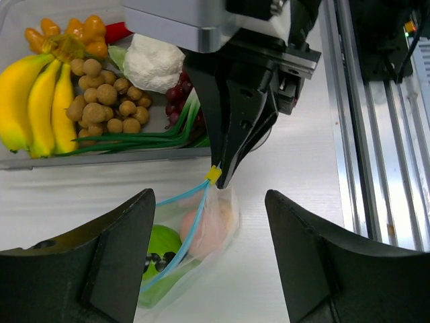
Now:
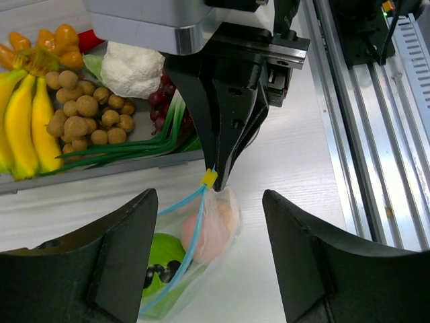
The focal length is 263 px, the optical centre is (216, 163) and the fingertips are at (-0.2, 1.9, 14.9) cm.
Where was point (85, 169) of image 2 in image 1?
[98, 154]
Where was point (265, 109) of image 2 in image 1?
[274, 115]
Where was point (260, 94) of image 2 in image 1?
[270, 99]
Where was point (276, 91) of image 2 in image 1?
[286, 99]
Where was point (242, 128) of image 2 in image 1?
[249, 130]
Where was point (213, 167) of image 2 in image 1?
[219, 164]
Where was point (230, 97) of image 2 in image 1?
[241, 98]
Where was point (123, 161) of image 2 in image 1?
[135, 151]
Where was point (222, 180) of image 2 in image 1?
[226, 178]
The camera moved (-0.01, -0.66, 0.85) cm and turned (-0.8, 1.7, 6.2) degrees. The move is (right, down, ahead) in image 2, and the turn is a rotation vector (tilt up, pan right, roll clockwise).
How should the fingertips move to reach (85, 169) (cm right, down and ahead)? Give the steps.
Same point in image 1: (98, 154)
Lens distortion: small
Without the rotation = (98, 154) rotated by (0.8, -1.7, -6.2) degrees = (88, 164)
Disparity in y = 164 - 169 = -5 px, too small to triangulate
Depth ~ 34.8 cm
Right of the camera = (x - centre x) * depth / focal length = (85 - 216) * 34.8 / 263 = -17.3 cm
Down from the camera = (y - centre y) * depth / focal length = (169 - 163) * 34.8 / 263 = 0.8 cm
Offset = (right, down, depth) - fingertips = (-17.3, 0.8, 34.8) - (-0.2, 1.9, 14.9) = (-17.1, -1.1, 19.9) cm
If I closed now, would that point be between the fingertips? no
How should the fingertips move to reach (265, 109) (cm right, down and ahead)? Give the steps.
Same point in image 1: (274, 115)
Lens distortion: small
Without the rotation = (274, 115) rotated by (0.8, -1.7, -6.2) degrees = (260, 106)
Disparity in x = 260 - 265 = -5 px, too small to triangulate
Depth ~ 21.2 cm
Right of the camera = (x - centre x) * depth / focal length = (265 - 216) * 21.2 / 263 = 3.9 cm
Down from the camera = (y - centre y) * depth / focal length = (109 - 163) * 21.2 / 263 = -4.4 cm
Offset = (right, down, depth) - fingertips = (3.9, -4.4, 21.2) - (-0.2, 1.9, 14.9) = (4.1, -6.3, 6.3) cm
If I closed now, would that point be between the fingertips? no
